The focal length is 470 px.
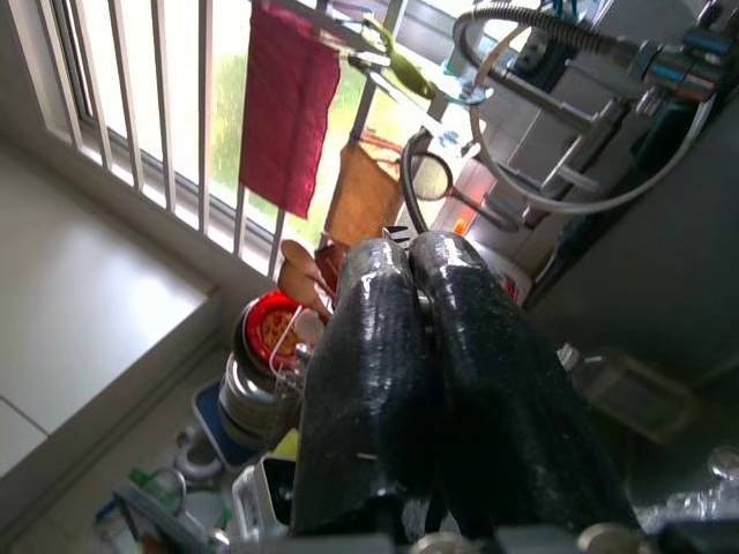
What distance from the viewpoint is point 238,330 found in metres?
0.875

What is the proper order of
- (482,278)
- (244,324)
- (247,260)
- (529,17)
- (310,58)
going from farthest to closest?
(247,260) → (244,324) → (310,58) → (529,17) → (482,278)

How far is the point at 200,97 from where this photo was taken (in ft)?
2.788

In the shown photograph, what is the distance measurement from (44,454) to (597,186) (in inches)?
42.56

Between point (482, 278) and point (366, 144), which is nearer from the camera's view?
point (482, 278)

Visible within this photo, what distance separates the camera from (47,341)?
964 millimetres

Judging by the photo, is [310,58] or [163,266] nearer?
[310,58]

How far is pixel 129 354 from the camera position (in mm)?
992

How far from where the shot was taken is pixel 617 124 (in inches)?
17.88

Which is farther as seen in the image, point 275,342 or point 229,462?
point 229,462

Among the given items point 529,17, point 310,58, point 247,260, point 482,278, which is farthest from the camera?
point 247,260

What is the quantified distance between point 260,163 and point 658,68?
26.56 inches

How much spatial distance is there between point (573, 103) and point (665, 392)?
35.8cm

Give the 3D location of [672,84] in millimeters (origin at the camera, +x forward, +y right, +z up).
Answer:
(276, 187, 113)

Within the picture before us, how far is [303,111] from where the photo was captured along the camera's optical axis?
715mm

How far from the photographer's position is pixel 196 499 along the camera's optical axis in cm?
105.4

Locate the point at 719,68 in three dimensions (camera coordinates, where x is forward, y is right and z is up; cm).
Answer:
(26.1, 20.4, 11.6)

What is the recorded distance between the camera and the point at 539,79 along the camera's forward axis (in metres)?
0.503

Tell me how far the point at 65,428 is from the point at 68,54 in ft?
2.733

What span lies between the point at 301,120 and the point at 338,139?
0.071m

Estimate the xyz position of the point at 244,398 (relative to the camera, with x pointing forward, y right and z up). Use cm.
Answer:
(97.9, -26.7, -28.2)

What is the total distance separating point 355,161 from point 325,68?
0.476ft

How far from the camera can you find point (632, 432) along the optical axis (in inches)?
23.99
